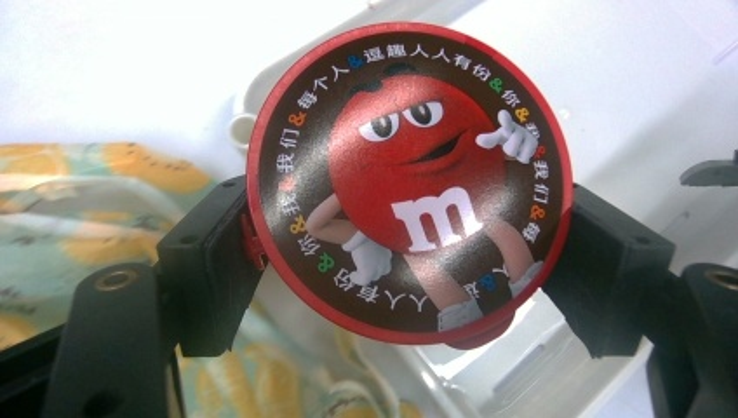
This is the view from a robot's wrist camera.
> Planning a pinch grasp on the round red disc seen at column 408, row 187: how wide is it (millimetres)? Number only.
61
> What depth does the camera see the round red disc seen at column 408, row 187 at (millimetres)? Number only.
68
